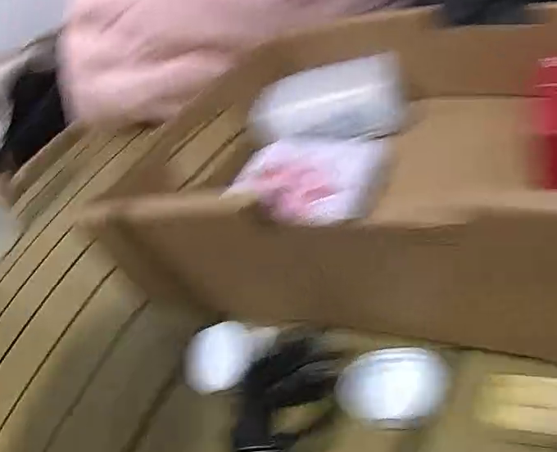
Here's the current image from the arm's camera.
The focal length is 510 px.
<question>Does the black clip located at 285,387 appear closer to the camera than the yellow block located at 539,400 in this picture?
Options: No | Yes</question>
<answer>No</answer>
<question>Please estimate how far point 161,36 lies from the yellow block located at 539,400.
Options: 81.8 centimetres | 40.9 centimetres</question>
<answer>40.9 centimetres</answer>
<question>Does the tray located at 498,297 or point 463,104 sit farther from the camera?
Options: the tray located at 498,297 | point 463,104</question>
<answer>point 463,104</answer>
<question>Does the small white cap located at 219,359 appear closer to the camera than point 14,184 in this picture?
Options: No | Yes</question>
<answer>Yes</answer>
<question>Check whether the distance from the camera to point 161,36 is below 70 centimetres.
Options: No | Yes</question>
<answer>Yes</answer>
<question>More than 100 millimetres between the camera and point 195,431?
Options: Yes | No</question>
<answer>Yes</answer>
